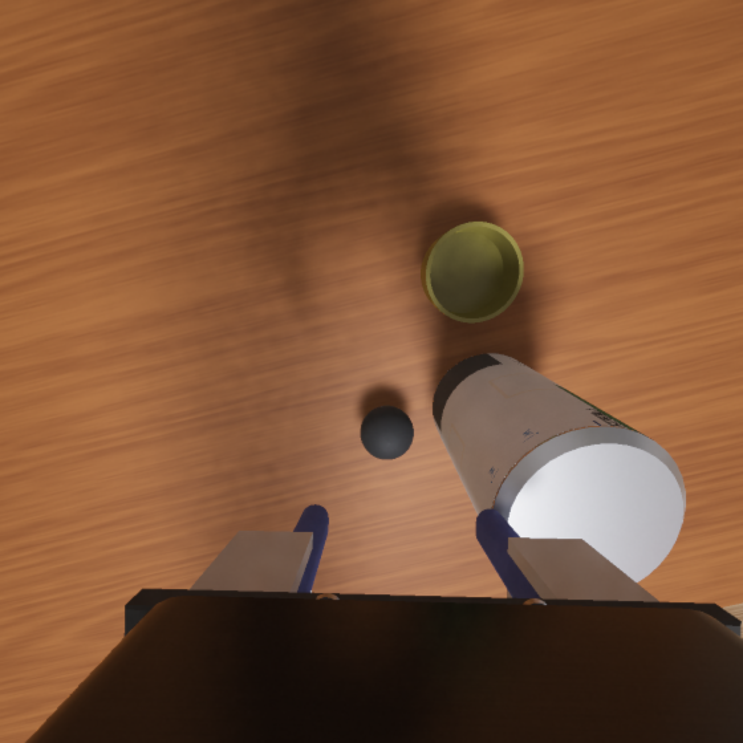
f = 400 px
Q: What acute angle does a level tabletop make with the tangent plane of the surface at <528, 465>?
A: 46°
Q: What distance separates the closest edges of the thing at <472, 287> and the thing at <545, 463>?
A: 2.3cm
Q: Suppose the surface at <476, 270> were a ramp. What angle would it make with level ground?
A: 0°
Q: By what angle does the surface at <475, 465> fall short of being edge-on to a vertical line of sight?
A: 0°
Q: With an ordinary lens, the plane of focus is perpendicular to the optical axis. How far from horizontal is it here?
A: 14°
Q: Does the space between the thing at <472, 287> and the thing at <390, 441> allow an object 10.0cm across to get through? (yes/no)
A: no
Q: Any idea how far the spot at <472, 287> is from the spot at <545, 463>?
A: 12.5cm
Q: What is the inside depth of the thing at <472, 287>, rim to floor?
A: 2.1cm
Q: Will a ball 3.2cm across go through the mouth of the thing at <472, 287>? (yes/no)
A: yes
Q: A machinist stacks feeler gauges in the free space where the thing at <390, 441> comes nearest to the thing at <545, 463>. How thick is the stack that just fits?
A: 1.4cm
